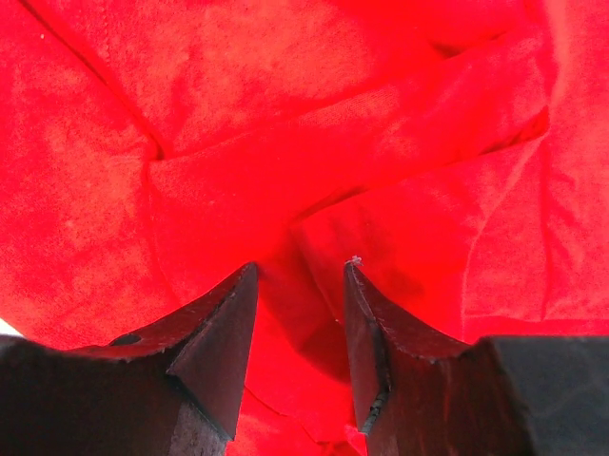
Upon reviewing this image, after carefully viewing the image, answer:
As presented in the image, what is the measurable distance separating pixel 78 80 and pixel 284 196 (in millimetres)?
75

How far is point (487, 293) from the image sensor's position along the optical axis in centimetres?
19.0

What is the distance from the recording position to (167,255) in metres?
0.14

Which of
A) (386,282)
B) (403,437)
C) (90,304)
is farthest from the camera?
(386,282)

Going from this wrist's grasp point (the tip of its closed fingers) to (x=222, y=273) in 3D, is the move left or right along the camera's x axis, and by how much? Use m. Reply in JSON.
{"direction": "left", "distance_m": 0.031}

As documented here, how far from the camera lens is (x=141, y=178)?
125 mm

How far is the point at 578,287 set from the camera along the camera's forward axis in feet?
0.66

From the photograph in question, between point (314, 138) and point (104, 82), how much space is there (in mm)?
71

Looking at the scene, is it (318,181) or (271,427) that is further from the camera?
(271,427)

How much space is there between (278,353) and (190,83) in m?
0.12

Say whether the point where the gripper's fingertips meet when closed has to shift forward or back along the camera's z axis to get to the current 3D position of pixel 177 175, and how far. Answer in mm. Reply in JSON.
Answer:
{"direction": "back", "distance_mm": 21}

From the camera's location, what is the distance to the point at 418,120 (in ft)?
0.46

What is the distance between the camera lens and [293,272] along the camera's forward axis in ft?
0.52

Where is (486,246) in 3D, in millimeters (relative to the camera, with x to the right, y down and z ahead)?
(83, 10, 177)

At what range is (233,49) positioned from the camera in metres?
0.12

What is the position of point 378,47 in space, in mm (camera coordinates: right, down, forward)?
(23, -63, 131)

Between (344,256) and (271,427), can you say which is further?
(271,427)

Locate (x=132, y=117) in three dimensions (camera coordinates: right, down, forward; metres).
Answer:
(-0.058, -0.035, 0.121)

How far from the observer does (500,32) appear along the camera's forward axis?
127 mm

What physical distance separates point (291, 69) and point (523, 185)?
0.12 metres

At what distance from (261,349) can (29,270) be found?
98mm

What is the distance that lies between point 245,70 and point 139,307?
3.91 inches

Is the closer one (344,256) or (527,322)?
(344,256)

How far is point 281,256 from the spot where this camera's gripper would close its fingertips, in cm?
1.1

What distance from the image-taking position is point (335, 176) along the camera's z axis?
14.6cm

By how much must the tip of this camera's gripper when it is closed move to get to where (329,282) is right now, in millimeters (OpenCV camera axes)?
(13, 6, 13)

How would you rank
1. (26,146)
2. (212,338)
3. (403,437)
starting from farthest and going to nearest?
(26,146) → (212,338) → (403,437)
